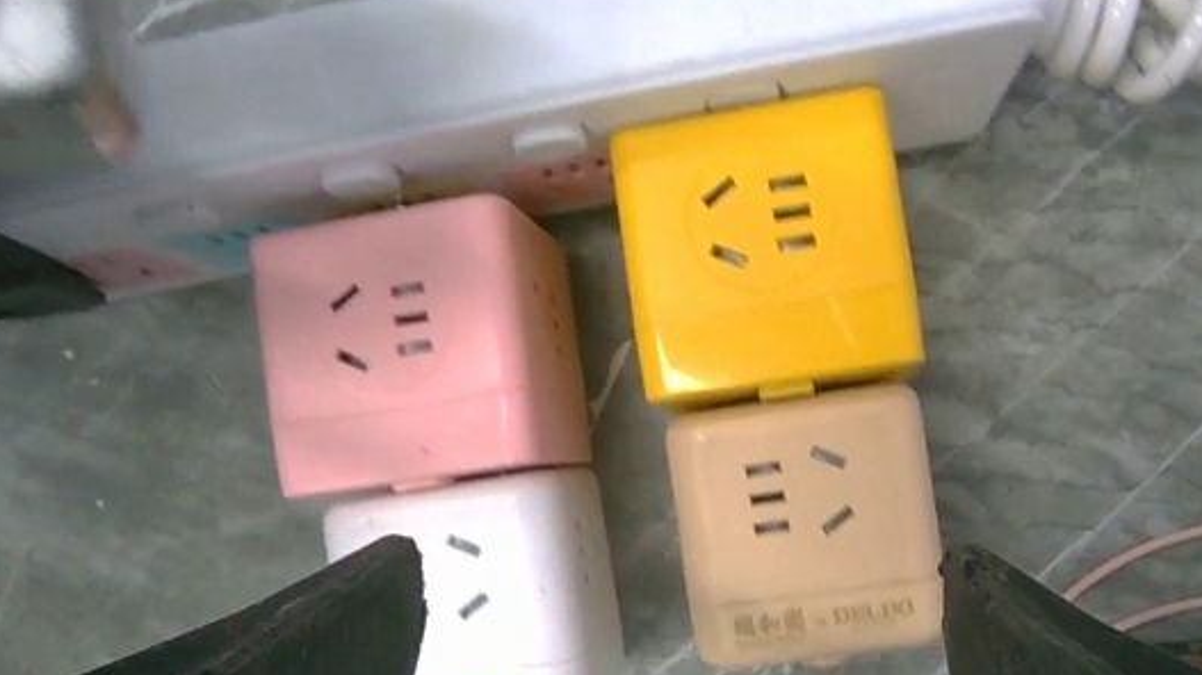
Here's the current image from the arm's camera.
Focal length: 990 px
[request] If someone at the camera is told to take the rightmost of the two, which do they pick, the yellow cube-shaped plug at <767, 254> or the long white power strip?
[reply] the yellow cube-shaped plug
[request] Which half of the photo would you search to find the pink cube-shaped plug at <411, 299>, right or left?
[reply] left
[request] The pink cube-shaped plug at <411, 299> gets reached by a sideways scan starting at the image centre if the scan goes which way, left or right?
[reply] left
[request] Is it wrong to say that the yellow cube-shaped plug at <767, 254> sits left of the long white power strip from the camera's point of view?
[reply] yes
